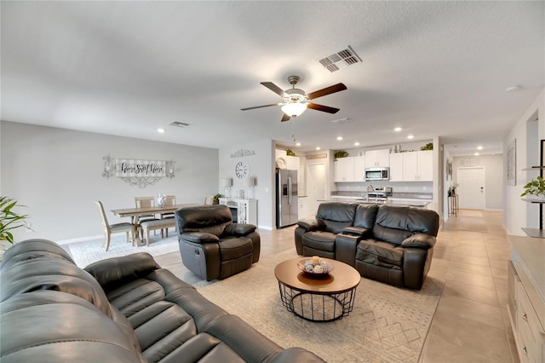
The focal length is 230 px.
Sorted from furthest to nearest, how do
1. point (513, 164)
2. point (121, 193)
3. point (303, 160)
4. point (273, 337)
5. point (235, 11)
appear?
1. point (303, 160)
2. point (121, 193)
3. point (513, 164)
4. point (273, 337)
5. point (235, 11)

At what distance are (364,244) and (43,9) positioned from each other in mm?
4053

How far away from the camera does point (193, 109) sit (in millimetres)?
3861

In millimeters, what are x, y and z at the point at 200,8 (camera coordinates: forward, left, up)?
(1654, 522, 1257)

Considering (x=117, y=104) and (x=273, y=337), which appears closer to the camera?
(x=273, y=337)

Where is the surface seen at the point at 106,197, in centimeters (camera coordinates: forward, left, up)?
(579, 420, -40)

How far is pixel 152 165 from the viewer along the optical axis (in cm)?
656

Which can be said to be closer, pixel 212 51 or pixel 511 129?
pixel 212 51

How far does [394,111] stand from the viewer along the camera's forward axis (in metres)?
3.98

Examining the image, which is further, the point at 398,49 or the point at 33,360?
the point at 398,49

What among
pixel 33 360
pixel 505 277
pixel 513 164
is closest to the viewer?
pixel 33 360

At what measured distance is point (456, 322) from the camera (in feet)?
7.30

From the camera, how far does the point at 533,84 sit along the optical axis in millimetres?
2881

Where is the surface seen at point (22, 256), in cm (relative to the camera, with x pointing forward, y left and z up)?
(137, 150, -45)

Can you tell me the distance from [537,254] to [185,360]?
2.39 meters

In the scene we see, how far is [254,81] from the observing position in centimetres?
278

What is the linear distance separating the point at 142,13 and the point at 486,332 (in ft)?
12.9

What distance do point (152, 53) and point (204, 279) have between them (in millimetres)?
2764

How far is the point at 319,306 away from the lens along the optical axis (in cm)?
252

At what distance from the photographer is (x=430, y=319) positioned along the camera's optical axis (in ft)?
7.49

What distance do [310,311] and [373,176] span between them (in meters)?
5.82

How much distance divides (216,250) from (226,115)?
7.86ft

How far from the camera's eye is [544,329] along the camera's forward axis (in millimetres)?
1180
